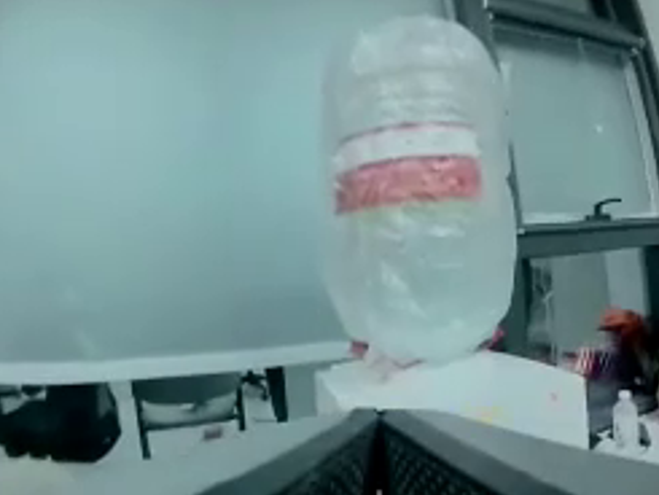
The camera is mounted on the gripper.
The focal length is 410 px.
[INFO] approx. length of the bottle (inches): 17
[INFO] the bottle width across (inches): 10
